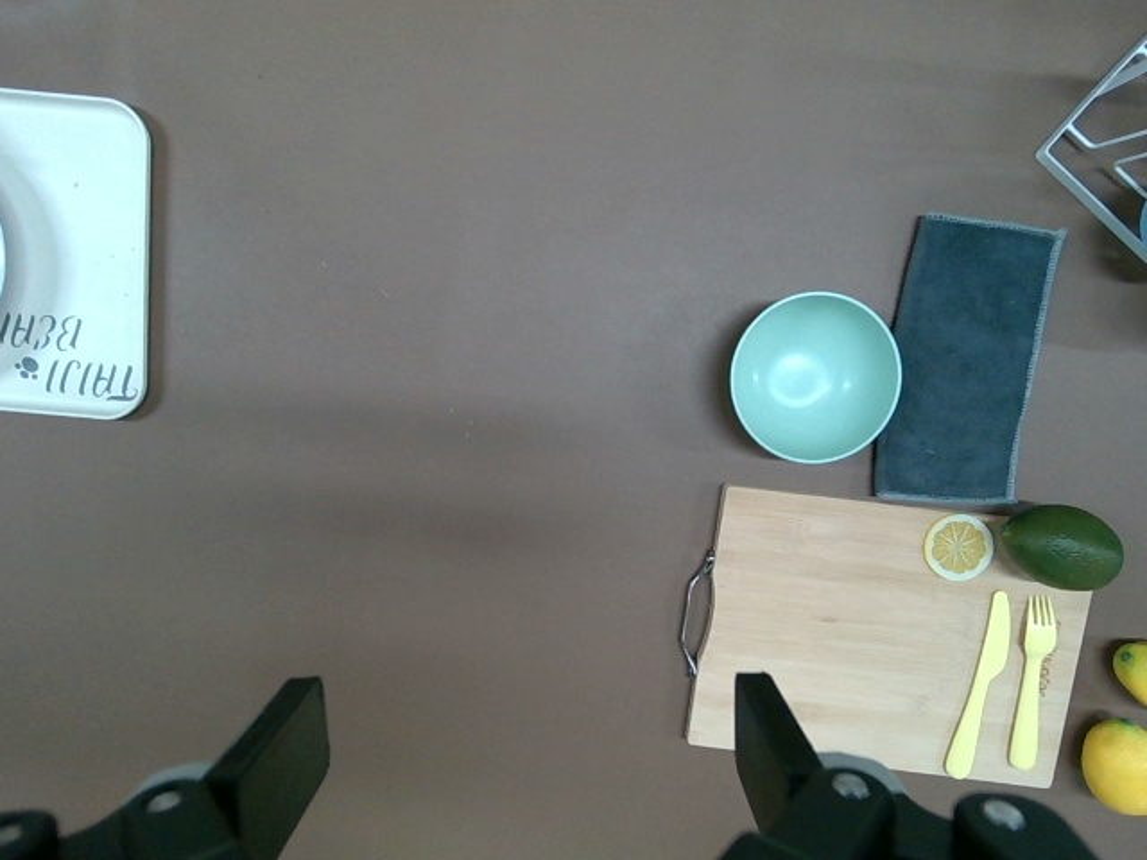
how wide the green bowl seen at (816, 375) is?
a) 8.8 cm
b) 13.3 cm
b)
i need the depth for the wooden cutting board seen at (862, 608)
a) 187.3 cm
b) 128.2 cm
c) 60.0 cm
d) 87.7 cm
c)
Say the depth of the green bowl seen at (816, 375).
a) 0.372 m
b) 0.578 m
b)
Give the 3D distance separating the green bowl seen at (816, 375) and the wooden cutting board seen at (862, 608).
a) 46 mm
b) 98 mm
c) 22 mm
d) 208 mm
d)
